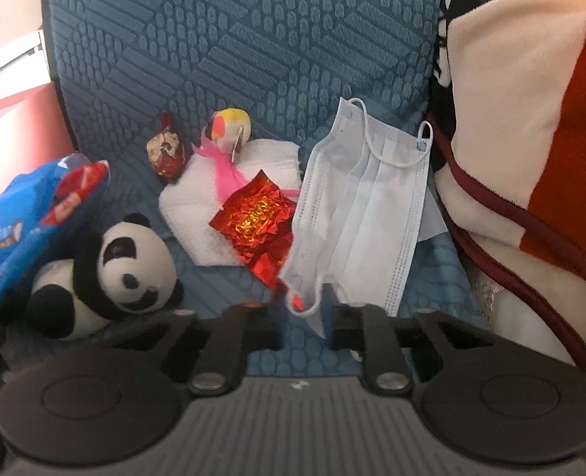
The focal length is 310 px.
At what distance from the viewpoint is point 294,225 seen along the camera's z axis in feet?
0.62

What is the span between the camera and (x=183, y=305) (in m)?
0.19

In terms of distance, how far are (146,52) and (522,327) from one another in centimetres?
34.5

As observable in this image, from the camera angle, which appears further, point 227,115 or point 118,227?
point 227,115

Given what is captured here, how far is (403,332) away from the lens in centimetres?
8.2

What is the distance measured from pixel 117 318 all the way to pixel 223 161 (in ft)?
0.46

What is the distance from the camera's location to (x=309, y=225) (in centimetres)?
19.1

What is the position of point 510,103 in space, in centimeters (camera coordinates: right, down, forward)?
(12.3, -7.4, 13.2)

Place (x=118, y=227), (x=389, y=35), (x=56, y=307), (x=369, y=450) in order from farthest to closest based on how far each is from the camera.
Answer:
1. (x=389, y=35)
2. (x=118, y=227)
3. (x=56, y=307)
4. (x=369, y=450)

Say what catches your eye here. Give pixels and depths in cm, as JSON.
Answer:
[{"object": "red foil wrapper", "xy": [255, 221], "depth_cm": 20.6}, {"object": "pale blue face mask", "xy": [364, 213], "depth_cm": 20.7}, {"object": "small brown candy", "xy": [166, 151], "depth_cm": 23.8}, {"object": "white cloth", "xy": [204, 213], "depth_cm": 22.6}]

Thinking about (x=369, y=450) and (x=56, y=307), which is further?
(x=56, y=307)

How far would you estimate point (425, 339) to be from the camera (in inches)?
2.89

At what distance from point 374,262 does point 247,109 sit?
0.527ft

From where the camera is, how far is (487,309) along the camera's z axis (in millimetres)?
184

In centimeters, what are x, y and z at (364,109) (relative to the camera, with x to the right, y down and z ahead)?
(5.4, -9.6, 21.6)

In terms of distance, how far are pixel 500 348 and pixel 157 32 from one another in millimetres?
286

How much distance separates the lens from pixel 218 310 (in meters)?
0.19

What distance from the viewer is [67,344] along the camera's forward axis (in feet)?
0.53
